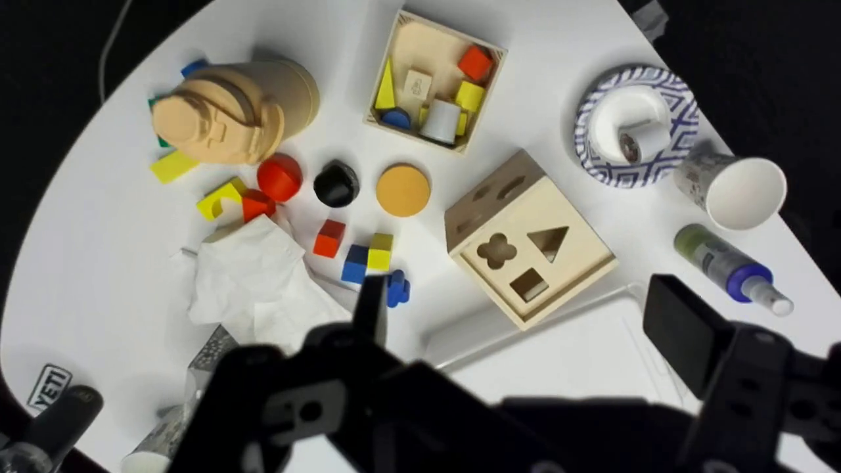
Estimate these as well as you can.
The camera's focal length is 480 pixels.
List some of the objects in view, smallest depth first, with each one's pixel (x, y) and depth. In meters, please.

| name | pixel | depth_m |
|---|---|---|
| tan water bottle | [234, 113] | 0.405 |
| wooden shape sorter box | [522, 240] | 0.556 |
| paper cup | [736, 194] | 0.584 |
| paper cup | [440, 125] | 0.584 |
| red block | [474, 63] | 0.585 |
| wooden shape sorter box | [418, 44] | 0.596 |
| yellow block | [469, 96] | 0.601 |
| yellow block | [385, 99] | 0.609 |
| patterned paper plate | [682, 108] | 0.614 |
| black bottle cap | [337, 186] | 0.619 |
| red block | [279, 177] | 0.620 |
| yellow block | [175, 164] | 0.631 |
| red block | [327, 242] | 0.632 |
| crumpled white tissue | [255, 280] | 0.633 |
| red block | [255, 203] | 0.639 |
| yellow block | [379, 253] | 0.640 |
| orange round lid | [403, 190] | 0.654 |
| yellow block | [210, 207] | 0.655 |

